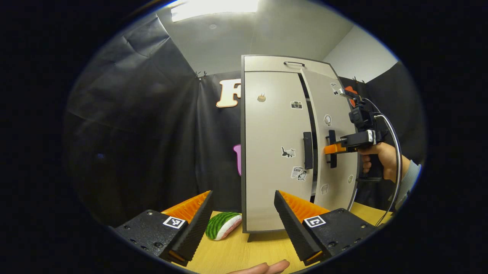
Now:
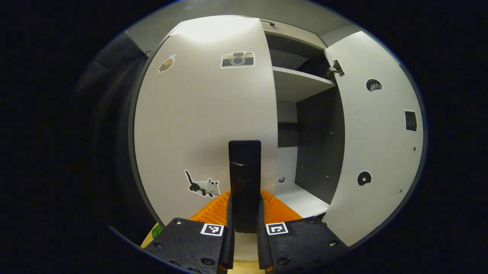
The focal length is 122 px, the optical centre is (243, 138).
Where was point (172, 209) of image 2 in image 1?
[262, 176]
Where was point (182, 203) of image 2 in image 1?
[273, 168]
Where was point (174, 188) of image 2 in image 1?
[270, 159]
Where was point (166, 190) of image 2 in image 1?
[263, 161]
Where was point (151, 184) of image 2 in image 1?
[252, 160]
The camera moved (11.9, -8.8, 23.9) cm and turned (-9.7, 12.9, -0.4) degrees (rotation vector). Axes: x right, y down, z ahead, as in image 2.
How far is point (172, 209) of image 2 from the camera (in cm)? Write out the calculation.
Match in image 1: (262, 176)
Lens distortion: too large to triangulate
Depth by eye ≈ 17.7 cm
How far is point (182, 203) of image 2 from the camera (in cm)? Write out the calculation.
Match in image 1: (273, 168)
Lens distortion: too large to triangulate
Depth by eye ≈ 17.2 cm
